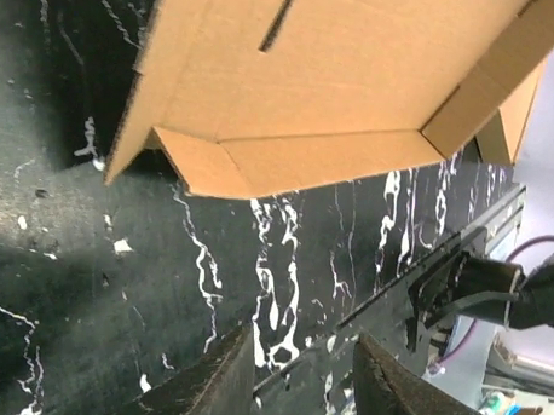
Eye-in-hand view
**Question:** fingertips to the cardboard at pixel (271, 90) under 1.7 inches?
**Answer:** Nope.

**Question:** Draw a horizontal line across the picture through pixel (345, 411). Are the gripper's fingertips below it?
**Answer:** Nope.

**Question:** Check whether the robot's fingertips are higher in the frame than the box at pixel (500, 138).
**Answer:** Nope.

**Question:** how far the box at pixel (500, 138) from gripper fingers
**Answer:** 15.3 inches.

